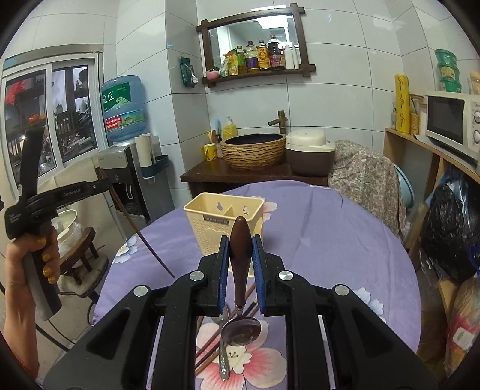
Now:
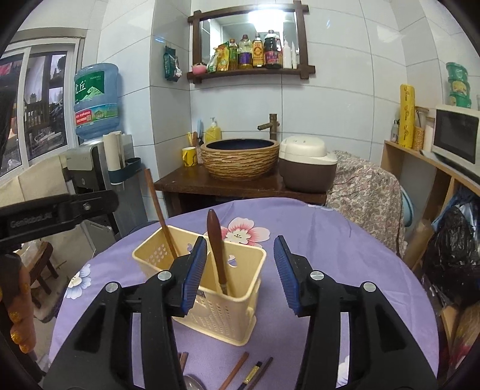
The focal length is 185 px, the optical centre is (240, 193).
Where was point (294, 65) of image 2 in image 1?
[296, 66]
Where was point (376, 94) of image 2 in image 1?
[373, 85]
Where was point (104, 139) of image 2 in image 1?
[136, 140]
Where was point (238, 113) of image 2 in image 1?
[250, 111]
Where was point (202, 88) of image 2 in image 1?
[216, 90]
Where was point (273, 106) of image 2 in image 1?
[281, 103]
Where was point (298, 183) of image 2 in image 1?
[303, 169]
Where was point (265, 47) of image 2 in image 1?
[268, 52]
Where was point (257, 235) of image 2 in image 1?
[267, 207]
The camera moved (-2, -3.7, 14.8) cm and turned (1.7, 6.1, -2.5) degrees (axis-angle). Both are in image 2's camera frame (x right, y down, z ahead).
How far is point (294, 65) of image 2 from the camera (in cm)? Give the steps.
Match in image 1: (296, 66)
Lens distortion: too large to triangulate
Depth: about 79.8 cm
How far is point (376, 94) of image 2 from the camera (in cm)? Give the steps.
Match in image 1: (373, 85)
Lens distortion: too large to triangulate
Depth: about 77.5 cm
